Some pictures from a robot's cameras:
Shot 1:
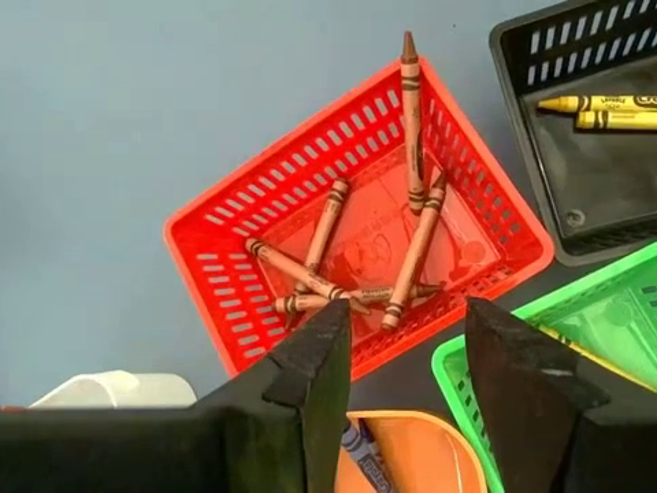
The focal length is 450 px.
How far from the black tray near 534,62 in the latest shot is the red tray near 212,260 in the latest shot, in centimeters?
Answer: 19.1
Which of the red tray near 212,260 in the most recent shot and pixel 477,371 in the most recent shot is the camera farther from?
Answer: red tray near 212,260 in the most recent shot
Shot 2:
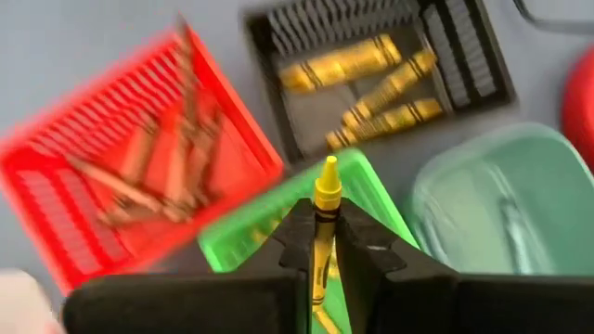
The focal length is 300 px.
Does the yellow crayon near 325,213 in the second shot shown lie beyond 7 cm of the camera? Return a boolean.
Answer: true
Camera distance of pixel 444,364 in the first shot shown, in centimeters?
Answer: 18.1
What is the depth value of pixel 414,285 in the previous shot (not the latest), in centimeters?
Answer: 23.1
